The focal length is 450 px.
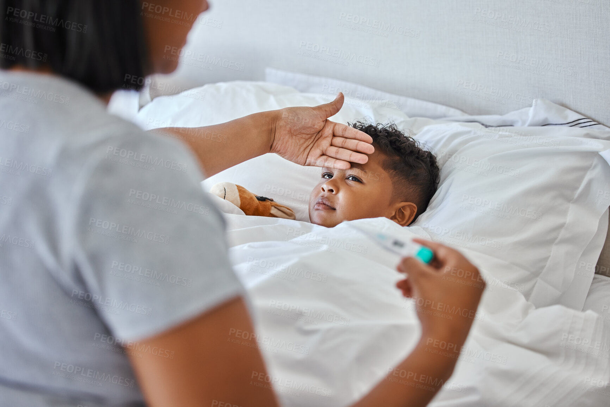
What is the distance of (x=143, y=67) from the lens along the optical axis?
1.43 feet

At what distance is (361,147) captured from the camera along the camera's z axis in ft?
3.65

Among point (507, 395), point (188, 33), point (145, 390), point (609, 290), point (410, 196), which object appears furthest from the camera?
point (410, 196)

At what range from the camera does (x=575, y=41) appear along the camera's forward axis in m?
1.24

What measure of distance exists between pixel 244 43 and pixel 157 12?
1.42 meters

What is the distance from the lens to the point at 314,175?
4.32ft

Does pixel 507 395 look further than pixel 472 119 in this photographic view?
No

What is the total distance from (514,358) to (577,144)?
596mm

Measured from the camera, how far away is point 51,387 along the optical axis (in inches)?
17.8

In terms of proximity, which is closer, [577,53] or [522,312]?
[522,312]

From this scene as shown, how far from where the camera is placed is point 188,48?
189cm

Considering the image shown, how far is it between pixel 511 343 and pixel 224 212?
690mm

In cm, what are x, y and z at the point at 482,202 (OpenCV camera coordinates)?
(39, 0, 99)

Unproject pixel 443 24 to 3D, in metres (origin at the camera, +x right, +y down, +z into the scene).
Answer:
(0.44, -0.56, 1.41)

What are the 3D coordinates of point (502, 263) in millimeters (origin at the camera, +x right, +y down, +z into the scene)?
(394, 119, 893)

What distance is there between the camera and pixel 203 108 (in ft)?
4.82

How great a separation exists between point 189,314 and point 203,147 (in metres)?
0.62

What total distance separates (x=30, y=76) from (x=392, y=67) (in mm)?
1308

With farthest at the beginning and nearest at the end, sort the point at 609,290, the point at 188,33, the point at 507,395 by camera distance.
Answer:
the point at 609,290
the point at 507,395
the point at 188,33

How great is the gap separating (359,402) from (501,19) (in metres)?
1.22

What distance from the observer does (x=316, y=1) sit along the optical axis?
162 centimetres

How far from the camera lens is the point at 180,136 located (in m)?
0.94
